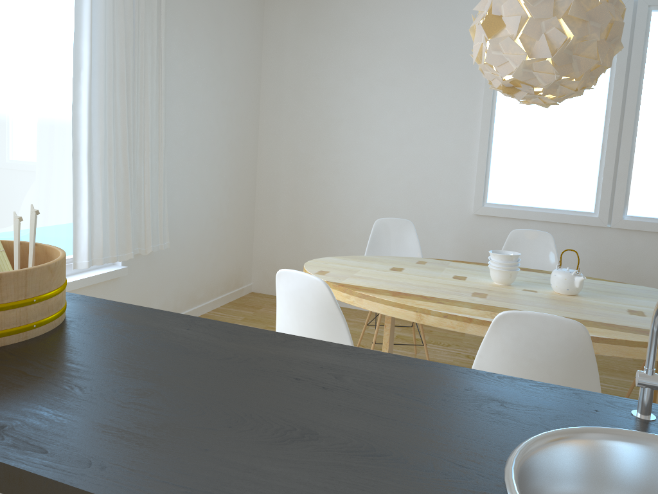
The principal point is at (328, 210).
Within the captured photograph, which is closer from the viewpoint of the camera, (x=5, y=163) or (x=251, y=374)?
(x=251, y=374)

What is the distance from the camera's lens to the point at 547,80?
7.68ft

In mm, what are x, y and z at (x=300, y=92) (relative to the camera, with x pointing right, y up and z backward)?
(-241, 999, -4789)

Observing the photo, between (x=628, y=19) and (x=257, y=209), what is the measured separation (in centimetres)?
317

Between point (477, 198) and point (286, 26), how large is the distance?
213cm

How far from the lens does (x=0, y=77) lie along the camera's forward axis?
106 inches

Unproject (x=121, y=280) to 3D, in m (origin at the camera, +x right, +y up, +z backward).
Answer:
(-1.27, -0.43, -3.48)

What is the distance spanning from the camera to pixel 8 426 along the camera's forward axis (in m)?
0.77

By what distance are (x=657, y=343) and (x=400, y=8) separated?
3957mm

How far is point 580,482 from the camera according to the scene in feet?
2.77

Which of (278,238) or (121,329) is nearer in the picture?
(121,329)

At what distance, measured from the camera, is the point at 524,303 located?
8.08ft

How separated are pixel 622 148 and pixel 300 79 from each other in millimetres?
2517

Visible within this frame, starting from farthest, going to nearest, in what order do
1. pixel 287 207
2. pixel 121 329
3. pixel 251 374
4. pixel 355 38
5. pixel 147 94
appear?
1. pixel 287 207
2. pixel 355 38
3. pixel 147 94
4. pixel 121 329
5. pixel 251 374

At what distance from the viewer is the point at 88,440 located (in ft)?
2.45

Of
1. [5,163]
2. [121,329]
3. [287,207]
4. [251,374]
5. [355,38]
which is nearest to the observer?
[251,374]

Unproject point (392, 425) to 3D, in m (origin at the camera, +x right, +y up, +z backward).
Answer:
(0.09, -0.32, -0.84)

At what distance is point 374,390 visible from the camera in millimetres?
955

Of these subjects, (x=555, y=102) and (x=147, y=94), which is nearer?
(x=555, y=102)

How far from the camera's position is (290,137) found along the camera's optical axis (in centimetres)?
485

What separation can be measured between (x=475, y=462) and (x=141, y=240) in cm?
304

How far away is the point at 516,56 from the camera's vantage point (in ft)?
7.61

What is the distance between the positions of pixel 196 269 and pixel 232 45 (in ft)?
5.73
